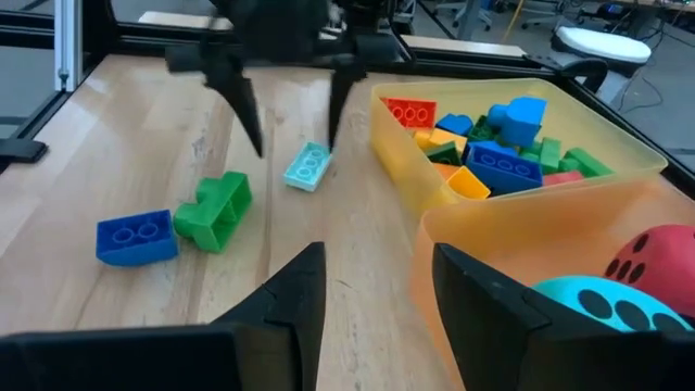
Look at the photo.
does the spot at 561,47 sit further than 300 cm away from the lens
no

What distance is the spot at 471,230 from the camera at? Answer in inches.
about 10.7 in

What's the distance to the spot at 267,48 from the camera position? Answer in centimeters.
about 23.2 cm

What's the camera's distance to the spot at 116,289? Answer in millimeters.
about 239 mm

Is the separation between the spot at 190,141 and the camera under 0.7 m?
yes

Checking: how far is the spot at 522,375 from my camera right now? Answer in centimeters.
about 6.1 cm

